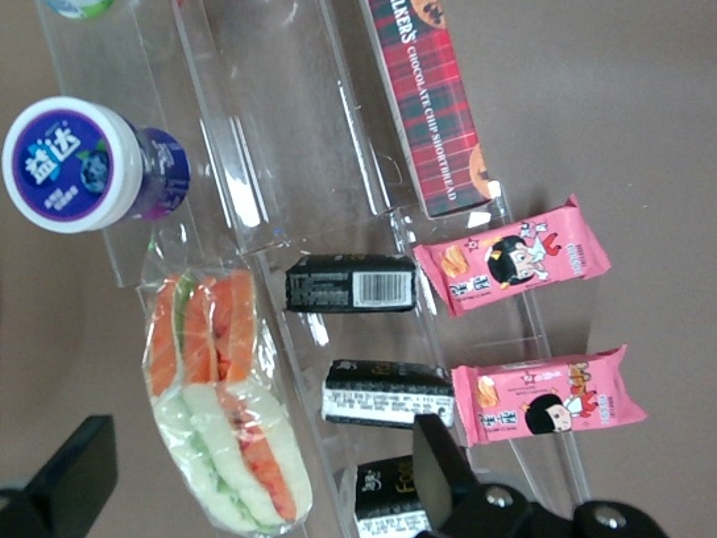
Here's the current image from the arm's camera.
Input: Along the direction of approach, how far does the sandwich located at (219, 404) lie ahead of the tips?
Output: around 1.3 inches
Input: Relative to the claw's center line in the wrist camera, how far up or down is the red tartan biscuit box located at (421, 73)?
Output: 5.3 inches up
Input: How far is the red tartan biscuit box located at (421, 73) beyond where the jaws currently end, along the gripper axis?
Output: around 6.3 inches
